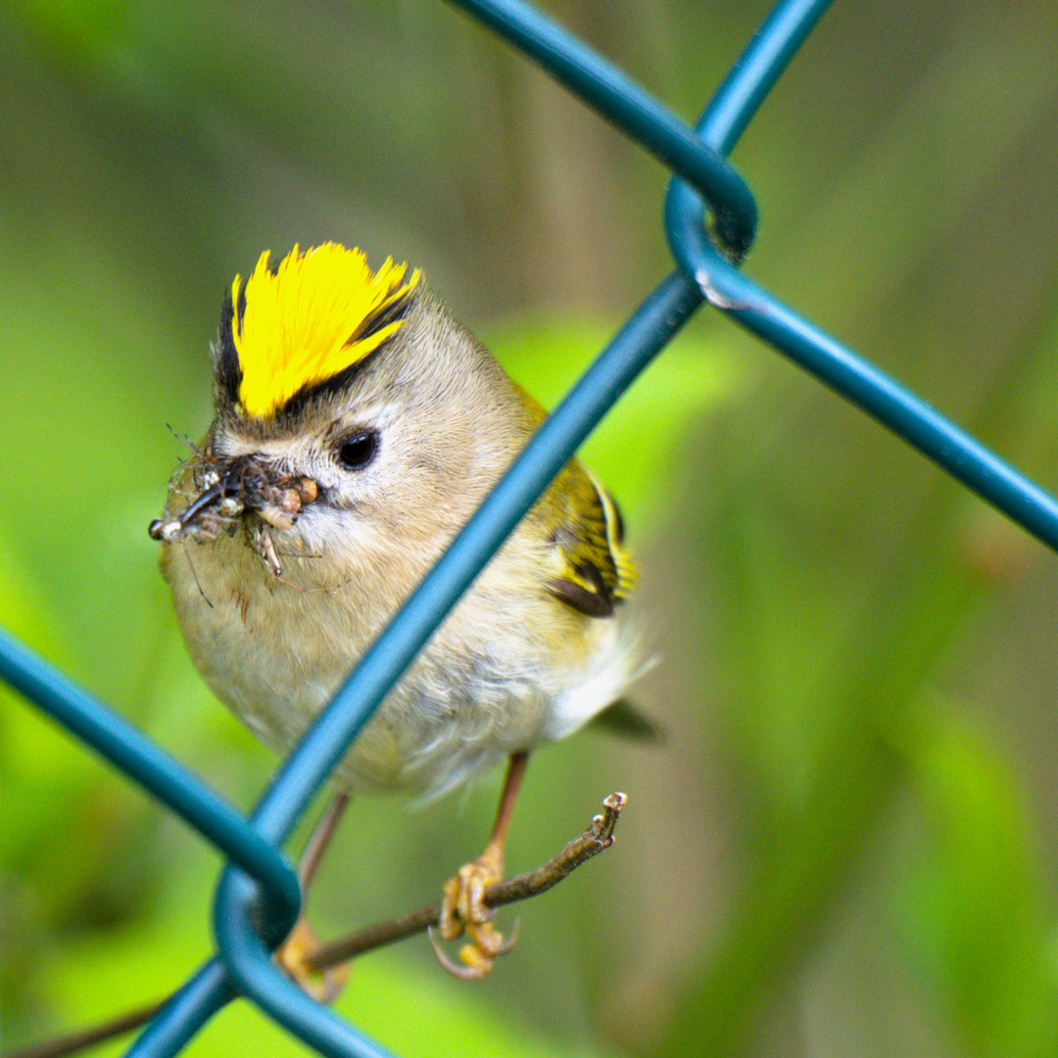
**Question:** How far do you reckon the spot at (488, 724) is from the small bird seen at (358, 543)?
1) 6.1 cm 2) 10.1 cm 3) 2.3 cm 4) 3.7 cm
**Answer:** 3

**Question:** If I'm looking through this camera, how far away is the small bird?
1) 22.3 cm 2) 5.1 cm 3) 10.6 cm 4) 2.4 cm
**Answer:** 1

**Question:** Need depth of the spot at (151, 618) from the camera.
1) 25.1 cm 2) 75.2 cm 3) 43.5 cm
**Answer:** 1

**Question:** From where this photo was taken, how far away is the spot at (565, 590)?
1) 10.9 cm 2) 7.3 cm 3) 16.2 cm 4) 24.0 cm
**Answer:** 4

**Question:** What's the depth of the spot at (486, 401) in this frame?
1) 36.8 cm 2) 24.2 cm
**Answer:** 2

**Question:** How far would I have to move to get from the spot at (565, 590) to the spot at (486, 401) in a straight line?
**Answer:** 2.1 cm.

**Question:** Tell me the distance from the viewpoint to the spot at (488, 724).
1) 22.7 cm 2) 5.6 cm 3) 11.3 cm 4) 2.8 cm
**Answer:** 1

